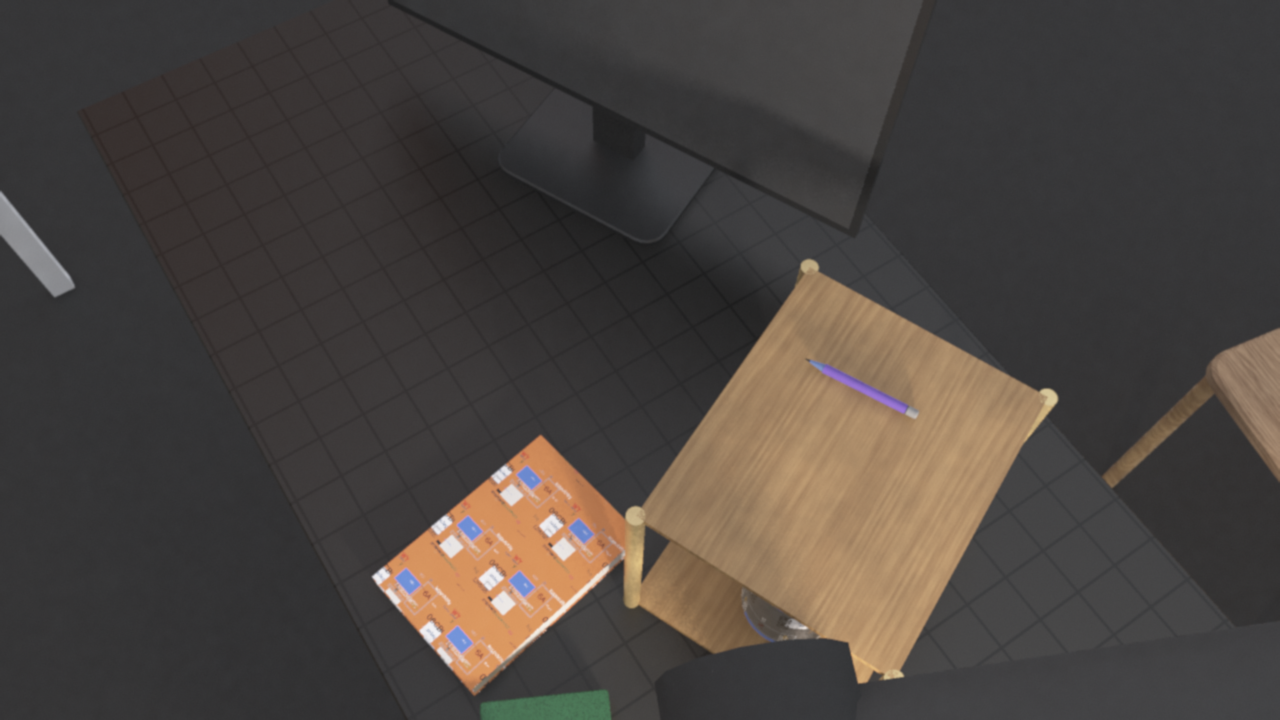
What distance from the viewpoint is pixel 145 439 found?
83.81 inches

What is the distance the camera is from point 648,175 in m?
1.279

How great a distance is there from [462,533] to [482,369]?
0.189 metres

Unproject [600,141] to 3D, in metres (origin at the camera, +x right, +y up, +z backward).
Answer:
(-0.045, 0.252, -1.294)

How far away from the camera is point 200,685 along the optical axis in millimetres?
1921

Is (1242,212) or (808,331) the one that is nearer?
(808,331)

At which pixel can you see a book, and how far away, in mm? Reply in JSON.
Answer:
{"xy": [505, 563], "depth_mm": 1049}

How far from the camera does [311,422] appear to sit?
44.87 inches

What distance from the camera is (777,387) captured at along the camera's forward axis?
0.908 m

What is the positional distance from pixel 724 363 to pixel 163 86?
0.751m

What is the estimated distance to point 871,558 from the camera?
843 millimetres

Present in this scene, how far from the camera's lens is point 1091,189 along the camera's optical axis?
96.22 inches

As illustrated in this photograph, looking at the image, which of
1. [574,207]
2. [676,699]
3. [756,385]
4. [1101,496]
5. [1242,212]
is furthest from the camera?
[1242,212]

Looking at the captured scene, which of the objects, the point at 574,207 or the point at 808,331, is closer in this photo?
the point at 808,331

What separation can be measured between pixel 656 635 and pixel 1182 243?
1.824m

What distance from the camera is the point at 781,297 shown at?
121.9cm

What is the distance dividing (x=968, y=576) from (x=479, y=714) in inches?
18.80

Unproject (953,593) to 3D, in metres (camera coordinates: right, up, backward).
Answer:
(0.299, -0.222, -1.071)
